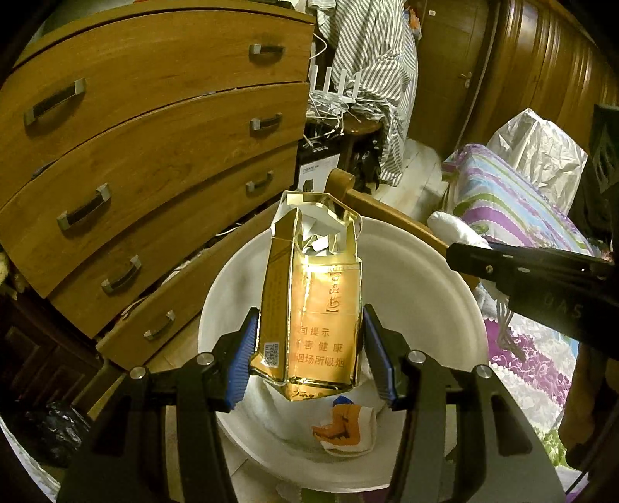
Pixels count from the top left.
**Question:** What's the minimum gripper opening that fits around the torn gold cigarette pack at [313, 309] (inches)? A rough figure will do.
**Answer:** 2 inches

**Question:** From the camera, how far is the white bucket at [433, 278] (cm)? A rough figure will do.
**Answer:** 22 centimeters

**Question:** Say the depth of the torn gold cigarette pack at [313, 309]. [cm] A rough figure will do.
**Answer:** 10 centimeters

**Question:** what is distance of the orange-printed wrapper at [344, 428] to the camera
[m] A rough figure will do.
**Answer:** 0.20 meters

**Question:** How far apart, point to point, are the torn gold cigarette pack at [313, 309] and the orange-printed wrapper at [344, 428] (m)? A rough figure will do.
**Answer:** 0.20 meters

